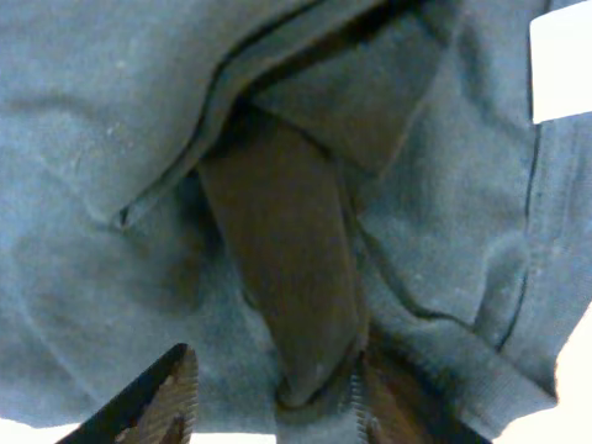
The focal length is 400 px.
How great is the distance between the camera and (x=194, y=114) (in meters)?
0.105

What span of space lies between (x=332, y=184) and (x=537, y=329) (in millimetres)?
88

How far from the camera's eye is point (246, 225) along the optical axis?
0.348 ft

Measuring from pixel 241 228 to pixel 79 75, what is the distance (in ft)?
0.196

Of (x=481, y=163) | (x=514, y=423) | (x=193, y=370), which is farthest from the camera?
(x=514, y=423)

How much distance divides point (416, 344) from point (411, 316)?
10mm

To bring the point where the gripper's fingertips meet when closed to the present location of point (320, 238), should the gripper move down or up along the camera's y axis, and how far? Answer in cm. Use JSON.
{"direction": "up", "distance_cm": 3.0}

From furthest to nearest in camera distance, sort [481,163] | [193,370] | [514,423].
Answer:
[514,423] > [481,163] > [193,370]

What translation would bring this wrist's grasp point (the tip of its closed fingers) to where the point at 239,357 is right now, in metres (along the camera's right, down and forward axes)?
(-0.012, 0.008, 0.031)

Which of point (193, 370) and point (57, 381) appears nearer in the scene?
point (193, 370)

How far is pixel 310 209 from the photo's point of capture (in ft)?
0.349

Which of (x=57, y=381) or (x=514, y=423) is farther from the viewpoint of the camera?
(x=514, y=423)

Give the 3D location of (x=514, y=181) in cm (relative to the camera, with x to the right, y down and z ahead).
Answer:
(6.6, -1.2, 12.4)

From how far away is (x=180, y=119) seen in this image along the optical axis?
0.347 ft

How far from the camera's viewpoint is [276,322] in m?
0.105

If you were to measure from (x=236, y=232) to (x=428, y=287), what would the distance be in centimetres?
6.3

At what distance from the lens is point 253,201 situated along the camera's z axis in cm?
10.5

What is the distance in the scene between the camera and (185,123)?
10.6 centimetres

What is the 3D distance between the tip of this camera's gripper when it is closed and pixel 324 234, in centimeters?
3.6

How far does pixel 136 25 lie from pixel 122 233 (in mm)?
59

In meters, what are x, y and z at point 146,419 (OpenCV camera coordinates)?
(-0.024, 0.031, 0.062)

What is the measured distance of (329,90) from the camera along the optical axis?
0.106 metres

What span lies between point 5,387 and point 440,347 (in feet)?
0.481

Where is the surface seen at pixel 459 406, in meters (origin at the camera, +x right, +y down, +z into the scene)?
(0.054, 0.061, 0.136)

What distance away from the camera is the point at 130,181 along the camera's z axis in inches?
4.38

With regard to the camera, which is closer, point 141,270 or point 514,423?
point 141,270

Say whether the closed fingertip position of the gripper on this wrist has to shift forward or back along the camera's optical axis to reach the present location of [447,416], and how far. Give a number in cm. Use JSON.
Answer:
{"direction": "back", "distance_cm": 3.3}
